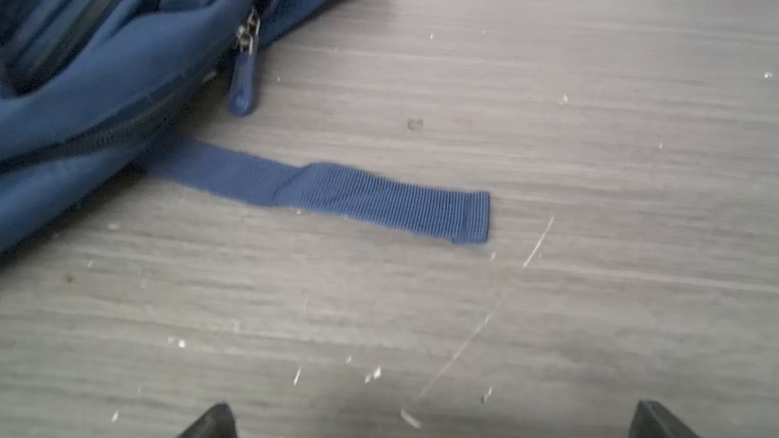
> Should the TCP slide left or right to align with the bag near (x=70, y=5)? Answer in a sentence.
That's left.
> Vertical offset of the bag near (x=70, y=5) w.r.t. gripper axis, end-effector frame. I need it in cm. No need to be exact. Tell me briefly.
Estimate: 7 centimetres up.
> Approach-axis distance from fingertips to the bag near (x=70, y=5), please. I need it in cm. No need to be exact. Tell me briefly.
About 13 centimetres along the axis.
